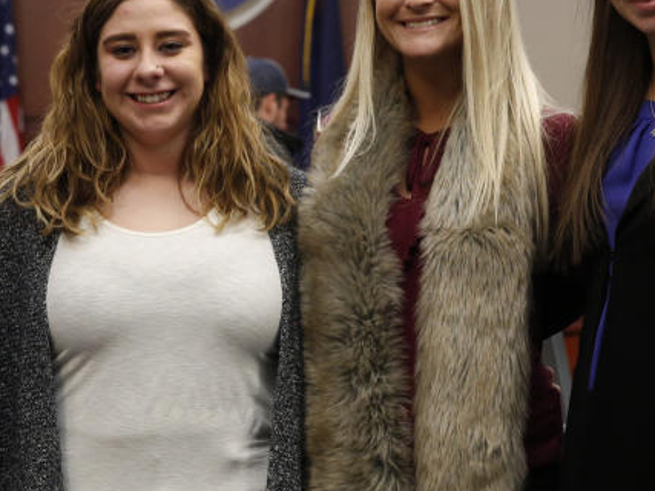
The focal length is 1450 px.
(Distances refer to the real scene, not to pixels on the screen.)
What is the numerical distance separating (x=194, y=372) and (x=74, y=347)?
0.16m

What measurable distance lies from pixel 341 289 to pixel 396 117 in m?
0.28

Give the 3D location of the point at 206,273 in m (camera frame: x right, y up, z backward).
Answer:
(-0.16, -0.04, -1.88)

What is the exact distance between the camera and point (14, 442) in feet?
6.07

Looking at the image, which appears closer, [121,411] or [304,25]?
[121,411]

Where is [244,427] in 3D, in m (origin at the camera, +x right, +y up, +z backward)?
(-0.11, -0.24, -1.88)

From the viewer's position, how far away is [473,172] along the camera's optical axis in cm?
191

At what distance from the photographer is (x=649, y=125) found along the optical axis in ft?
6.01

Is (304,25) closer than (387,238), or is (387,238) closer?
(387,238)

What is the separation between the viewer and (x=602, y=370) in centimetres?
177

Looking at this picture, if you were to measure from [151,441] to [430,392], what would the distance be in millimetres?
362

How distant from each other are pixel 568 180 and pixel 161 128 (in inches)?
21.5

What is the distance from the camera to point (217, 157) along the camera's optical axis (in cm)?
200

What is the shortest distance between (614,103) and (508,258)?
0.79ft

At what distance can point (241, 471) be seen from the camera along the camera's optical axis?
1.88m

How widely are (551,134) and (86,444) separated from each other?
76 centimetres

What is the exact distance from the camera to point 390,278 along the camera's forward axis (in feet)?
6.26

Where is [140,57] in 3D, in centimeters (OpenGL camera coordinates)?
(-25, 26, -197)

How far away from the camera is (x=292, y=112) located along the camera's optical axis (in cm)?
635

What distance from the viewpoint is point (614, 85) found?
1.89 m
